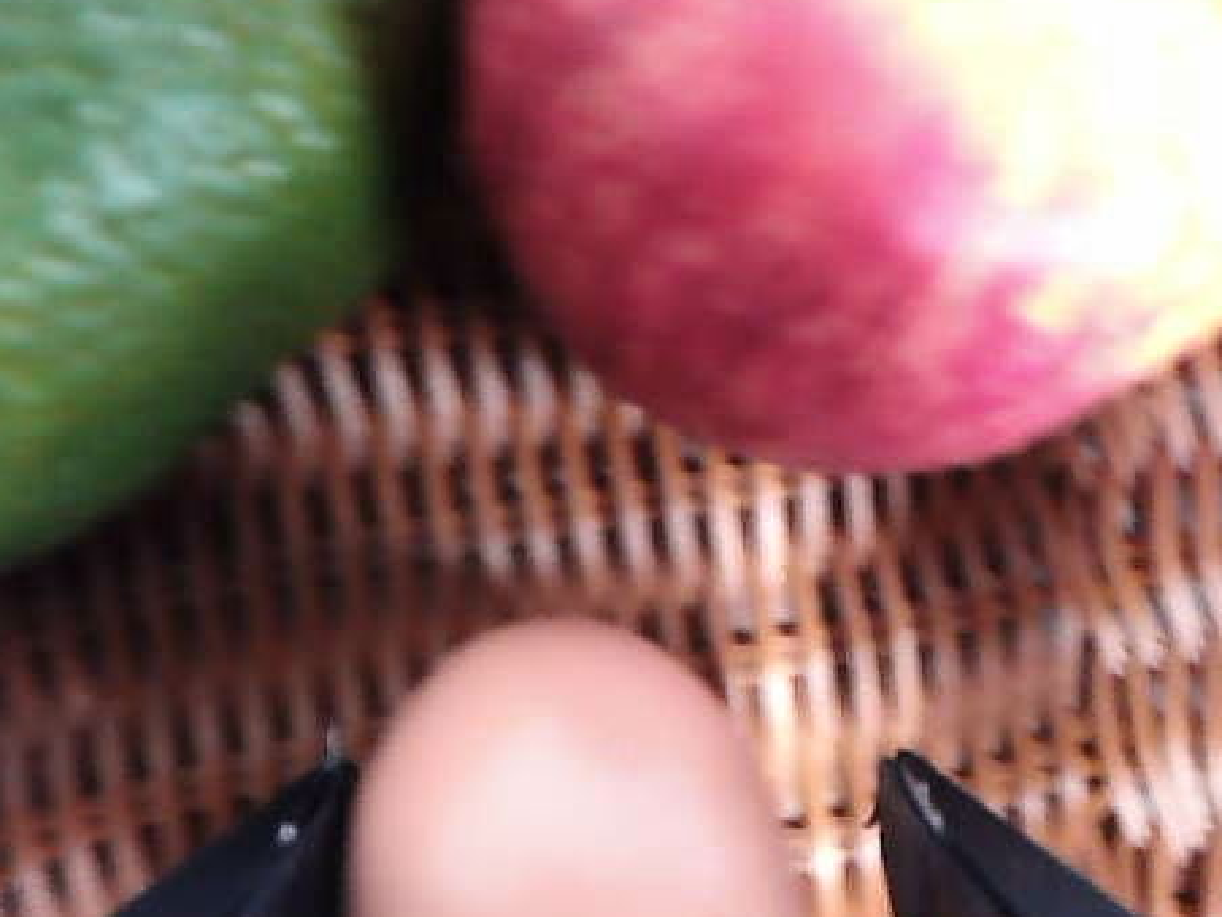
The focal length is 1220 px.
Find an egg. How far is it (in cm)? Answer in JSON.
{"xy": [577, 894], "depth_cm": 10.1}
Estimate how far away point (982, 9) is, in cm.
7.3
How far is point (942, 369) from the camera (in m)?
0.08
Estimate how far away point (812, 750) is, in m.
0.14
